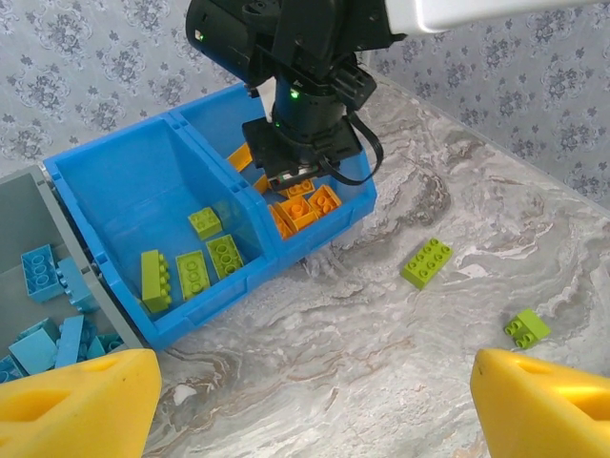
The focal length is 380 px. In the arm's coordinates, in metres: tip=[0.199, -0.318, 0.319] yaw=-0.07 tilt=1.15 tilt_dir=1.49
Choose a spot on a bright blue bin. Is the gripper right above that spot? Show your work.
Bright blue bin: at (205, 313)
Going straight down, the gripper lands: below the image
Error right in the image ≈ -0.104 m
Error up in the image ≈ 0.150 m
Image right, in the arm's axes = (cos(yaw), sin(yaw)) = (cos(-0.07), sin(-0.07)) = (0.998, -0.070)
Image up, in the arm's axes = (-sin(yaw), cos(yaw)) = (0.070, 0.998)
Move = error right × image right + error up × image up = -0.104 × (0.998, -0.070) + 0.150 × (0.070, 0.998) = (-0.093, 0.157) m
Target = tip + move = (0.199, -0.318) + (-0.093, 0.157) = (0.106, -0.161) m
Distance to move = √((-0.093)² + 0.157²) = 0.182 m
Lined up (within 0.02 m)? 0.182 ≥ 0.02, so no
